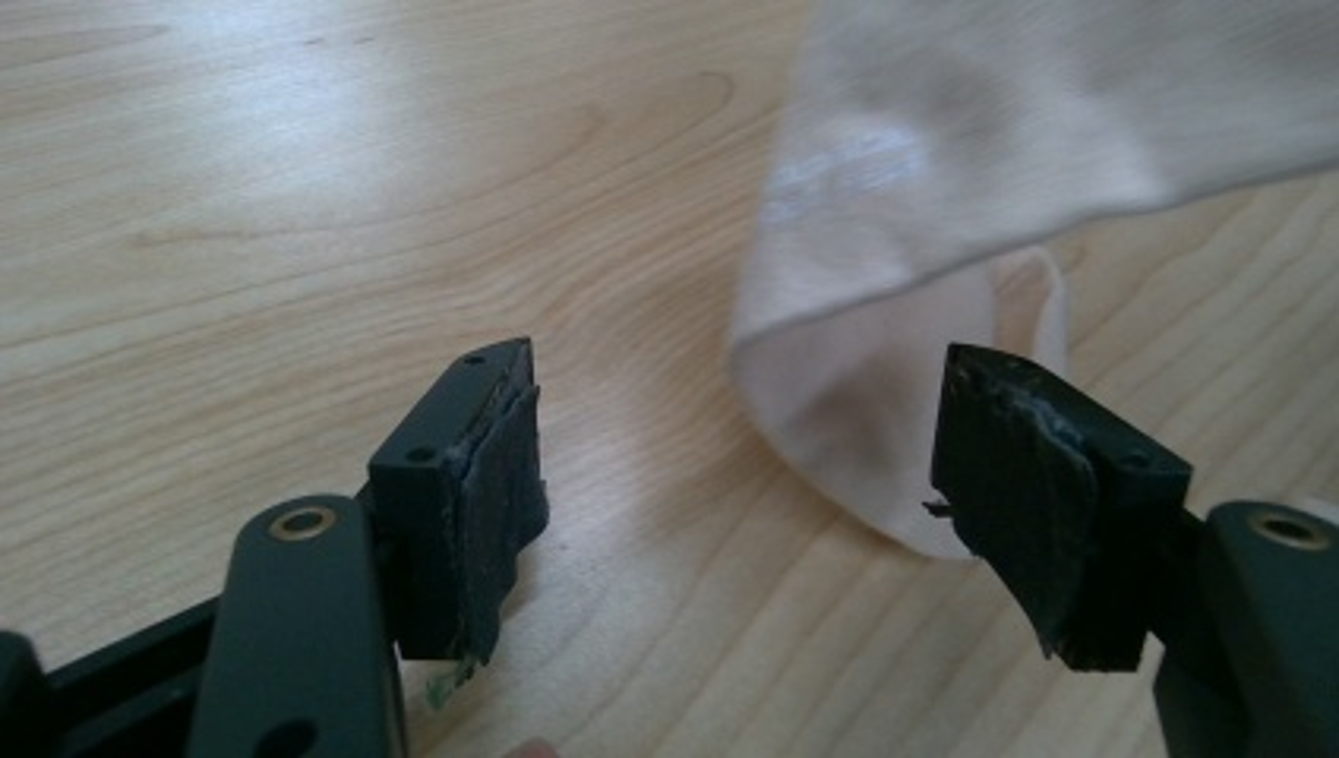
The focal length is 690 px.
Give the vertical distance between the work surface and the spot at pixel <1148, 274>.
~0 millimetres.

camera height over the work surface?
~104 millimetres.

